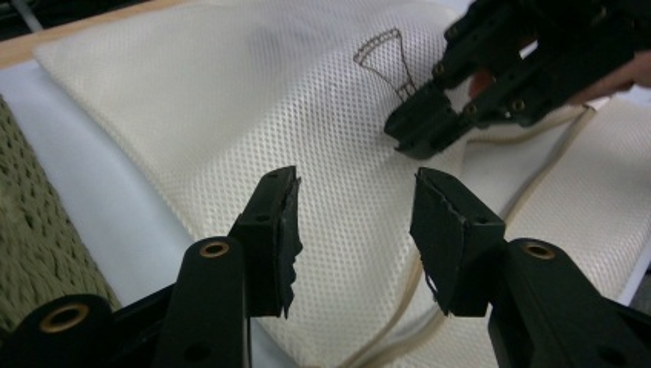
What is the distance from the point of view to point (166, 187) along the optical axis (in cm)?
21.9

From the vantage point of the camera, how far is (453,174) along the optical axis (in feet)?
0.836

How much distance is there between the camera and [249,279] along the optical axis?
0.078 meters

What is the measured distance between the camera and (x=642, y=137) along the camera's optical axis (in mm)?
291

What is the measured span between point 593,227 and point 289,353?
22.4 cm

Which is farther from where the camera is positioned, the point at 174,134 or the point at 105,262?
the point at 174,134

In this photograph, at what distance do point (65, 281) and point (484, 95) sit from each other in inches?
8.62

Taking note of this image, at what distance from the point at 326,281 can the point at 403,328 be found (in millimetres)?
50

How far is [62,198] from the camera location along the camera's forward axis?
234mm

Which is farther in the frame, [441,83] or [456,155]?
[456,155]

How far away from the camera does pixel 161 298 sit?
68 mm

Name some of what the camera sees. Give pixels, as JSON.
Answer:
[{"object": "brown hanger-like emblem", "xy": [389, 59]}]

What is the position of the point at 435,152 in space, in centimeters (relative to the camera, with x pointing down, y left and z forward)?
(-1.9, -6.8, 20.1)

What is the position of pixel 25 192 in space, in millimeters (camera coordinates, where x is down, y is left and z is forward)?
(5, 157, 173)

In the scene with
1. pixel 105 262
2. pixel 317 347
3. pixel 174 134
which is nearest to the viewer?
pixel 317 347

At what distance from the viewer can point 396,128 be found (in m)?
0.207

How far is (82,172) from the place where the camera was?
0.818ft

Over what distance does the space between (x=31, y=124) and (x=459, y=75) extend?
13.24 inches
